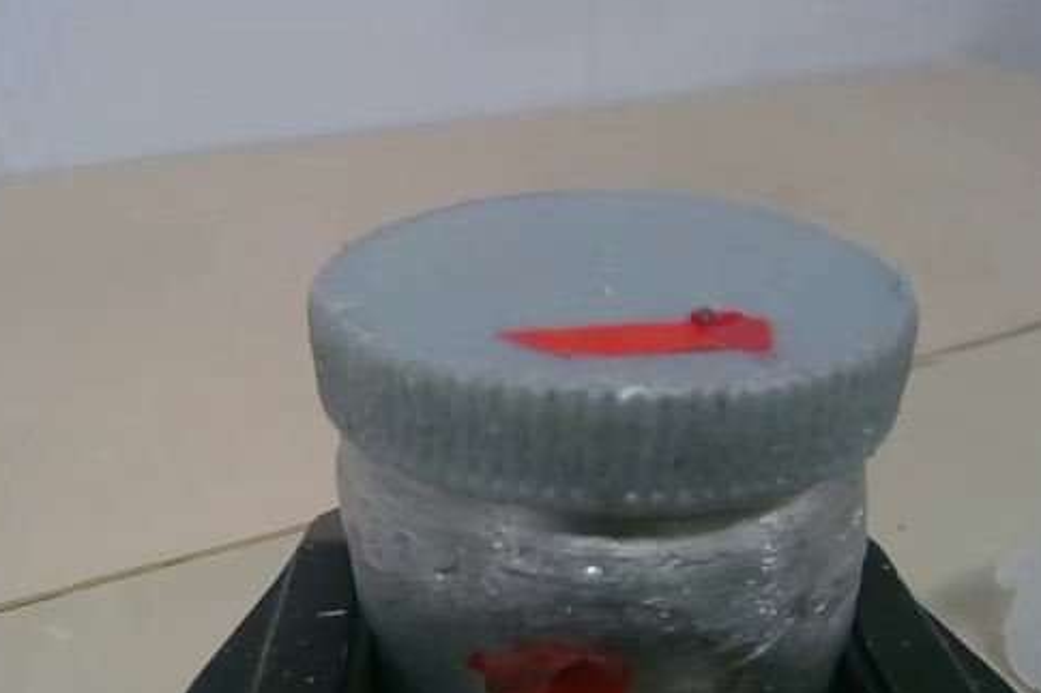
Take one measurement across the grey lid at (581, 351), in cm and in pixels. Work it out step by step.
True span ≈ 4.1 cm
Opposite edges: (313, 343), (909, 362)
Span in the image = sqrt((909 - 313)^2 + (362 - 343)^2) = 596 px
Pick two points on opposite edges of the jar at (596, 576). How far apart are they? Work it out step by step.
True span ≈ 3.8 cm
Opposite edges: (360, 591), (861, 561)
Span in the image = sqrt((861 - 360)^2 + (591 - 561)^2) = 502 px
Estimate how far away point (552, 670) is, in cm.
5.8
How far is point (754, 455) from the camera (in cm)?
5.2
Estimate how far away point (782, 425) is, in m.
0.052
